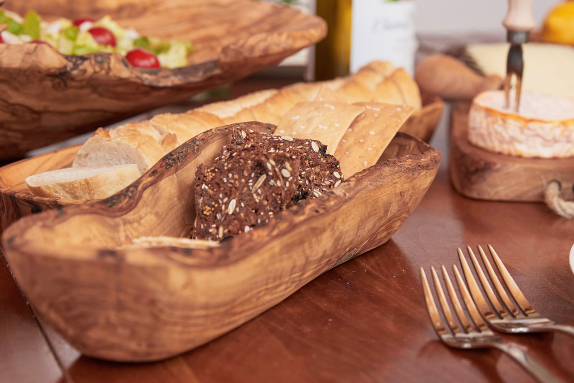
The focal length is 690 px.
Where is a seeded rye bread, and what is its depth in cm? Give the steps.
Location: (259, 181)
Edge pixels: (196, 210), (325, 153)
Span in the image = sqrt((325 - 196)^2 + (210 - 153)^2) = 141 px
Physical span ≈ 7.0 cm
Depth = focal length * physical span / span in the image = 690 * 7.0 / 141 = 34.3 cm
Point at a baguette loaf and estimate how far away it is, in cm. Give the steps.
Location: (242, 110)
Edge pixels: (76, 156), (411, 78)
Span in the image = sqrt((411 - 76)^2 + (156 - 78)^2) = 344 px
Physical span ≈ 24.2 cm
Depth = focal length * physical span / span in the image = 690 * 24.2 / 344 = 48.5 cm
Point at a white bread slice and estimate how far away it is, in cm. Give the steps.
Location: (82, 182)
Edge pixels: (28, 186), (140, 175)
Span in the image = sqrt((140 - 28)^2 + (186 - 175)^2) = 113 px
Physical span ≈ 6.3 cm
Depth = focal length * physical span / span in the image = 690 * 6.3 / 113 = 38.5 cm
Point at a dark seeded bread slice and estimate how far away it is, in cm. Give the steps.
Location: (309, 160)
Edge pixels: (236, 129), (338, 184)
Span in the image = sqrt((338 - 236)^2 + (184 - 129)^2) = 116 px
Physical span ≈ 6.1 cm
Depth = focal length * physical span / span in the image = 690 * 6.1 / 116 = 36.3 cm
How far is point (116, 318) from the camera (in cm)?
28.2
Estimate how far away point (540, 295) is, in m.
0.355
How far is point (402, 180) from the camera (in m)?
0.359
